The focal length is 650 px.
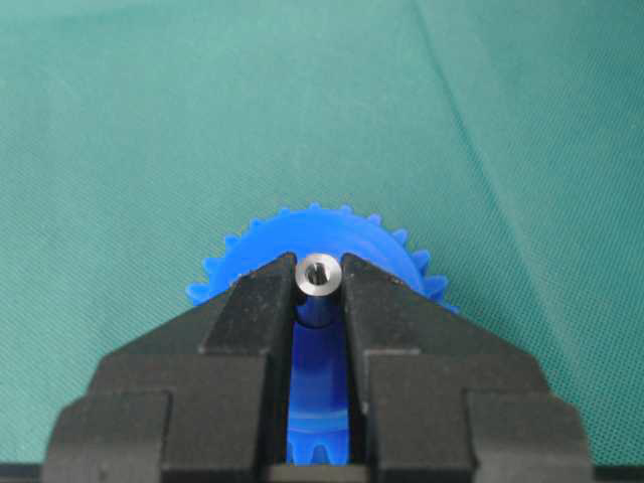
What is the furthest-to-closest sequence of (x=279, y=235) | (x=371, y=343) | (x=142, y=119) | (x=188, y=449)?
(x=142, y=119) > (x=279, y=235) > (x=371, y=343) > (x=188, y=449)

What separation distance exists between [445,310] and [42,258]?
0.166 m

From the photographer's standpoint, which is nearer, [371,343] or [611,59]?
[371,343]

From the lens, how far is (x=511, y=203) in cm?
23.4

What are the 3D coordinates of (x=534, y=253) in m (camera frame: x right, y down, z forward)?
(0.074, 0.001, 0.224)

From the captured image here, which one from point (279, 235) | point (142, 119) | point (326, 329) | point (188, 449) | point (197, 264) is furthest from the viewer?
point (142, 119)

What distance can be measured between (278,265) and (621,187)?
0.154 meters

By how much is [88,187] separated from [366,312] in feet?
0.537

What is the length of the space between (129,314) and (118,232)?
0.107 feet

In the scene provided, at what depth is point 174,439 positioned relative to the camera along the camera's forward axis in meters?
0.078

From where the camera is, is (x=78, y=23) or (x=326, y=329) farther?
(x=78, y=23)

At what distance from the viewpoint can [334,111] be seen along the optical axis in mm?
256

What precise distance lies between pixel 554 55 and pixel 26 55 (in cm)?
21.9

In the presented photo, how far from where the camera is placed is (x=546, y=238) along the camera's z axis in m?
0.227

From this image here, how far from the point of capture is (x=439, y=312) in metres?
0.113

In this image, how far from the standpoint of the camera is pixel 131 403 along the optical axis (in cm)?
8.1

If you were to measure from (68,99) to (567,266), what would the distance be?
0.201m

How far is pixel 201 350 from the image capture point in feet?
0.313

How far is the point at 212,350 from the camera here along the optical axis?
9.6 centimetres

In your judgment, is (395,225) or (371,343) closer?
(371,343)

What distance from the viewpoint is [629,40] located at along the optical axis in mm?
268

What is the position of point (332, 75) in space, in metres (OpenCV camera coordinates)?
(0.006, -0.071, 0.264)

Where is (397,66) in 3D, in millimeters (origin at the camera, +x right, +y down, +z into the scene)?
(32, -75, 266)
